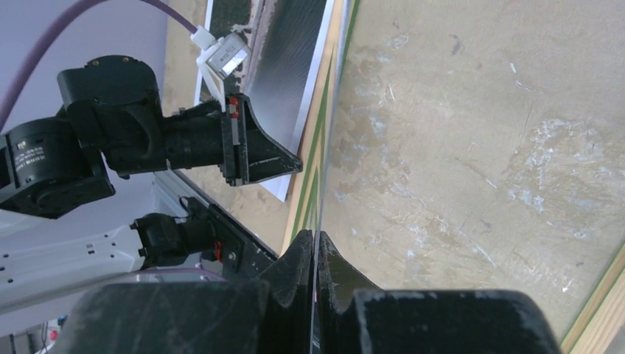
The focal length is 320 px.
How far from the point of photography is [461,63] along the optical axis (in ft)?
0.957

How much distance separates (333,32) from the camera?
382mm

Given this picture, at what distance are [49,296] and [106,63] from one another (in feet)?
1.172

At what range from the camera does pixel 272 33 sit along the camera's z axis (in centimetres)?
45.2

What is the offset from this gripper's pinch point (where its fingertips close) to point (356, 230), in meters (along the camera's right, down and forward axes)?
(0.048, 0.034, 0.245)

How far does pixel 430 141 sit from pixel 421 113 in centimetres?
3.0

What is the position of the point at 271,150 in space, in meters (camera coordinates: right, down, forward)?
(-0.056, -0.037, 0.384)

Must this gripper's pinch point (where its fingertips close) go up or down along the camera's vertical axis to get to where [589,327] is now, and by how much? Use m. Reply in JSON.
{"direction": "down", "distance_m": 0.088}

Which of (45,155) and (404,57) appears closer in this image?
(45,155)

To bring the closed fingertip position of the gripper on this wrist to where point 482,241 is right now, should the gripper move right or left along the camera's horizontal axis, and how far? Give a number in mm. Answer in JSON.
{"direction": "right", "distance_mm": 154}

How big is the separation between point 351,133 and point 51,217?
1.053 feet

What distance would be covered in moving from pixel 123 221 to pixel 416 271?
0.744 m

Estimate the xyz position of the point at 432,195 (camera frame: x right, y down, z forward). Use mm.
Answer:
(115, 15, 323)

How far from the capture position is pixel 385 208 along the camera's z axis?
1.185ft

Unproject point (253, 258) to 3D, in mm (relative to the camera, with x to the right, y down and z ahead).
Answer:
(-112, 132, 548)

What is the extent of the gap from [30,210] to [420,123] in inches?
14.71

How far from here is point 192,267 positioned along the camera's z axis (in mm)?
686

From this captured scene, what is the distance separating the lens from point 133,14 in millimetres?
640

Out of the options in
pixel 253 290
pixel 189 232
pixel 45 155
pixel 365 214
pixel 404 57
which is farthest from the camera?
pixel 189 232

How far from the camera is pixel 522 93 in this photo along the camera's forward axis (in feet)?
0.859

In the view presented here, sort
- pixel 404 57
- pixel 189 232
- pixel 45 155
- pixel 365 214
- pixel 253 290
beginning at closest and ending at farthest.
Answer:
1. pixel 253 290
2. pixel 45 155
3. pixel 404 57
4. pixel 365 214
5. pixel 189 232

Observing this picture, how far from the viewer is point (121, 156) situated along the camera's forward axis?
0.303 metres

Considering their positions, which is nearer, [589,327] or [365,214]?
[589,327]

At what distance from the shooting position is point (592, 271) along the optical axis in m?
0.243

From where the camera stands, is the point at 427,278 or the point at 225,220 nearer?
the point at 427,278

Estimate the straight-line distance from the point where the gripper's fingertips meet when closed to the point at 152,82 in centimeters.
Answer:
21.3

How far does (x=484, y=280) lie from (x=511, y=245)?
0.043 m
